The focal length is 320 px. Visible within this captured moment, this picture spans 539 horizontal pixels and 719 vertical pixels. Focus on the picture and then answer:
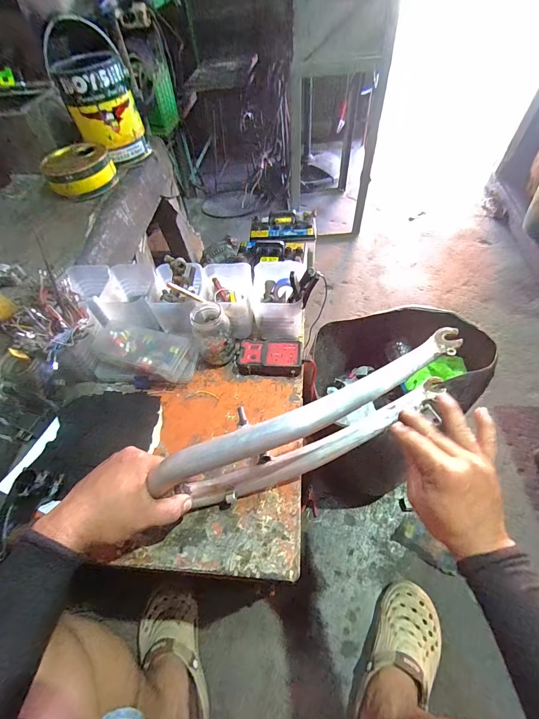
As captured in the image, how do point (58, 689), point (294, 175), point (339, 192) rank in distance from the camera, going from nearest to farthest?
point (58, 689) → point (294, 175) → point (339, 192)

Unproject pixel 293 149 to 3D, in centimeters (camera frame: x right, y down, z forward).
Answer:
(9.1, -78.8, 122.0)

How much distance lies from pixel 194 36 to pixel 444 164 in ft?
4.578

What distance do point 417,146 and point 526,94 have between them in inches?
17.29

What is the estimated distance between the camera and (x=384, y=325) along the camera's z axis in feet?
3.305

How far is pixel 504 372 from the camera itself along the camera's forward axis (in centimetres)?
108.9

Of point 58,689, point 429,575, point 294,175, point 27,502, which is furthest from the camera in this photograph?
point 294,175

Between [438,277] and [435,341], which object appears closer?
[435,341]

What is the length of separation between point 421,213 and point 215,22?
1.358m

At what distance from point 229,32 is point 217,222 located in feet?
2.900

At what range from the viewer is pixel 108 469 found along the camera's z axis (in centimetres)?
37.1

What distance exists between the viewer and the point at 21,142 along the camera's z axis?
885mm

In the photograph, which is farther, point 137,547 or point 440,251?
point 440,251

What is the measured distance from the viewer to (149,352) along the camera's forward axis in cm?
55.4

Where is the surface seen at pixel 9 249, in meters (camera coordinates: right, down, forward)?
(-0.571, -0.243, 0.714)

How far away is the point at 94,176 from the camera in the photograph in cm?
77.6

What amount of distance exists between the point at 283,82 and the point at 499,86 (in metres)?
1.018

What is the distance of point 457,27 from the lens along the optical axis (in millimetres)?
1380

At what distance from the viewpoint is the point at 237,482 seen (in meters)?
0.428

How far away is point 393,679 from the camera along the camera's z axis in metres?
0.582

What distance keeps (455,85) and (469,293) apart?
1027 millimetres

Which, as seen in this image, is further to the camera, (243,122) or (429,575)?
(243,122)

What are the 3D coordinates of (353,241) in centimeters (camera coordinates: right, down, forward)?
(38.4, -54.3, 149.1)
